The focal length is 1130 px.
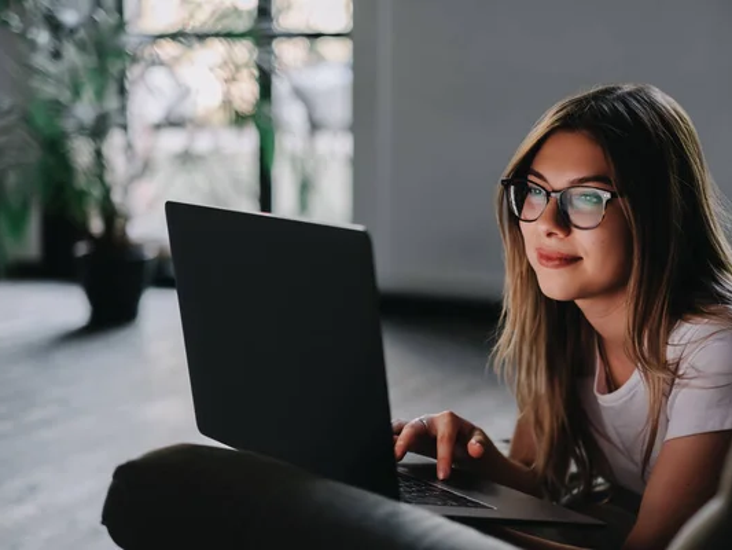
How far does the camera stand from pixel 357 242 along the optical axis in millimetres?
944

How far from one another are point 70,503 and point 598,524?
1807 mm

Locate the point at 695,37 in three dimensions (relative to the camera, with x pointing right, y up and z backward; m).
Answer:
(1.32, 0.95, -4.51)

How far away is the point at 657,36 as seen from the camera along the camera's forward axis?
457 cm

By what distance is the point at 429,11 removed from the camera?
4.94m

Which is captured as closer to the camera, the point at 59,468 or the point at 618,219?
the point at 618,219

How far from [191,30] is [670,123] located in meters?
4.01

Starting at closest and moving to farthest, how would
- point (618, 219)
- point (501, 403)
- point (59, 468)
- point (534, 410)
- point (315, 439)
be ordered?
point (315, 439), point (618, 219), point (534, 410), point (59, 468), point (501, 403)

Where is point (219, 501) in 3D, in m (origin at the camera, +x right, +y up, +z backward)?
(-0.13, -0.20, -0.98)

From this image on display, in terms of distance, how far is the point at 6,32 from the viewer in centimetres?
550

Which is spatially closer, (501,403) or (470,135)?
(501,403)

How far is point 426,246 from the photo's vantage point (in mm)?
5147

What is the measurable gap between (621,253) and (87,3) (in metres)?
4.47

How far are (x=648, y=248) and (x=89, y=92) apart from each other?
3.60 m

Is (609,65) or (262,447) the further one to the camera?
(609,65)

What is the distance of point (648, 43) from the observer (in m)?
4.58

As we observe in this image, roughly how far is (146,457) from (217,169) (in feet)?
14.3

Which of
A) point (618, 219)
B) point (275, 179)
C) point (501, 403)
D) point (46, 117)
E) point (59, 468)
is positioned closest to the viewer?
point (618, 219)

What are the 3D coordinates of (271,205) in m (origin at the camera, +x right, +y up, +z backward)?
(-0.45, 0.33, -5.39)

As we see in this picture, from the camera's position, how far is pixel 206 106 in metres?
5.32

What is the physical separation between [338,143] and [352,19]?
59 centimetres

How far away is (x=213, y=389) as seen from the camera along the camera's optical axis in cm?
127

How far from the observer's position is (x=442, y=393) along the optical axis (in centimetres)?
377
